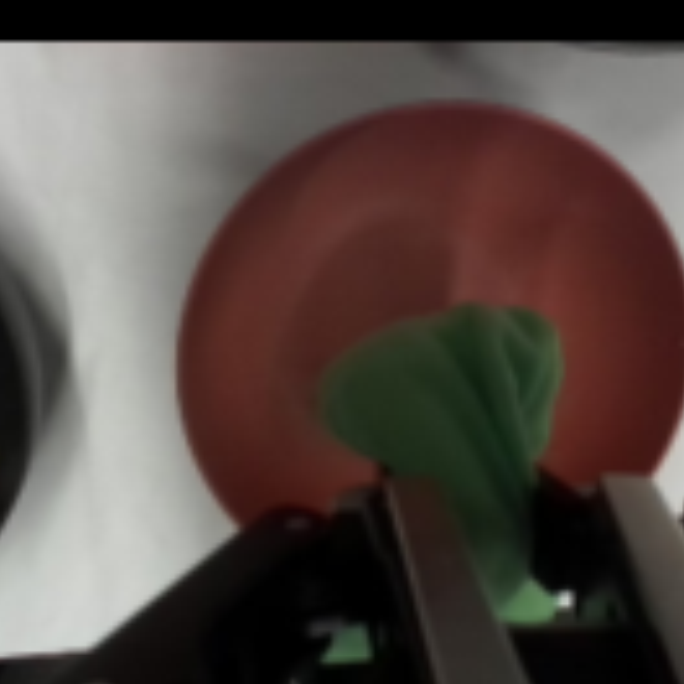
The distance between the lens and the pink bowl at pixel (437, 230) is 25.9 cm.
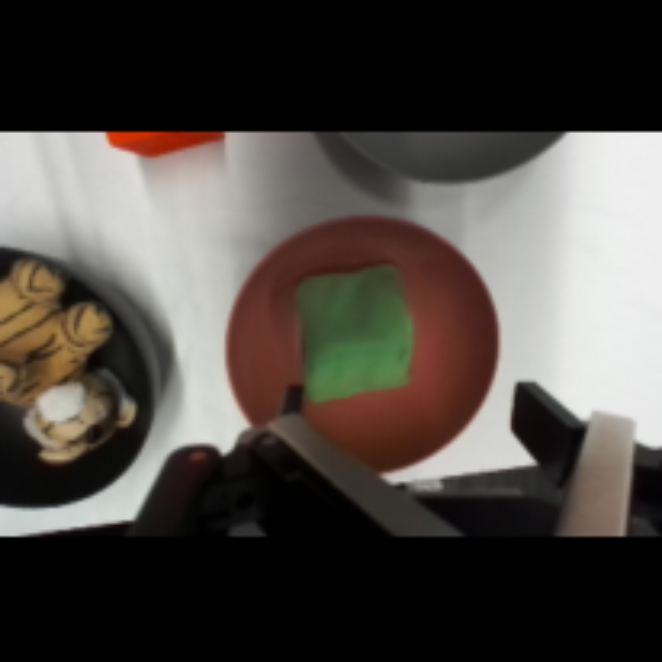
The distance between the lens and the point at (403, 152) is 25.3 cm.
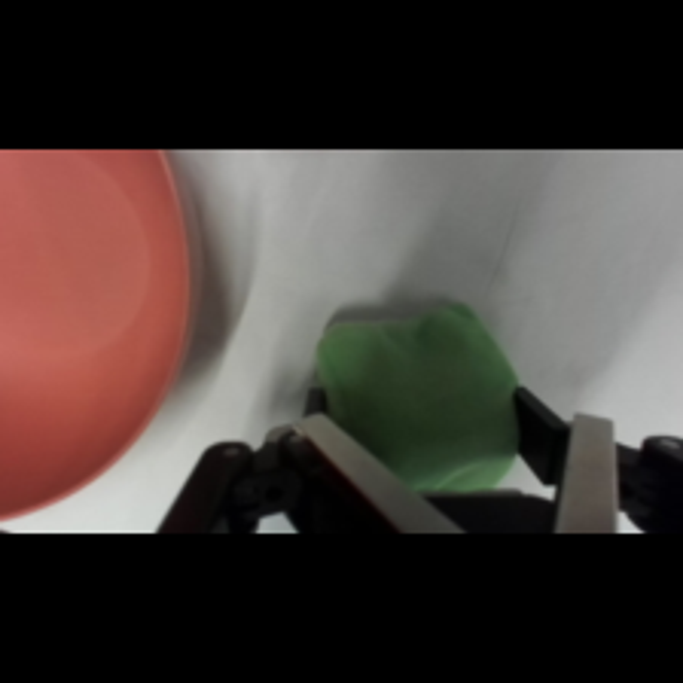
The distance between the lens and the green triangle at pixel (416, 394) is 13.2 cm.
